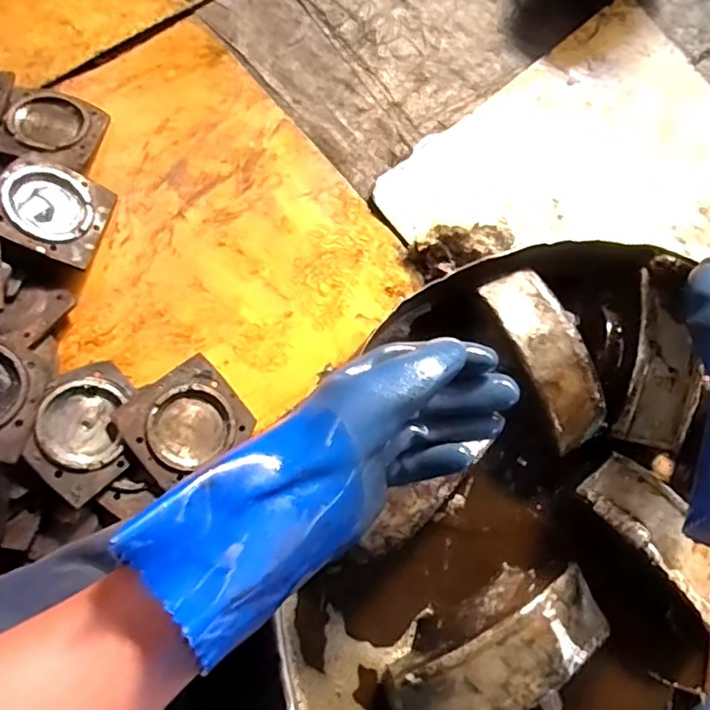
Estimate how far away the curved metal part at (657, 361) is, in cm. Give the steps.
Opposite edges: (655, 272), (621, 441)
Actual size: about 15.3 cm
Size in the image = sqrt((655 - 621)^2 + (441 - 272)^2) = 172 px
Focal length: about 590 px
Distance = focal length * actual size / size in the image = 590 * 15.3 / 172 = 52.5 cm
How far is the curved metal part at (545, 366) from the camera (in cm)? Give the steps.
Opposite edges: (509, 274), (592, 436)
Actual size: about 16.2 cm
Size in the image = sqrt((592 - 509)^2 + (436 - 274)^2) = 182 px
Distance = focal length * actual size / size in the image = 590 * 16.2 / 182 = 52.5 cm
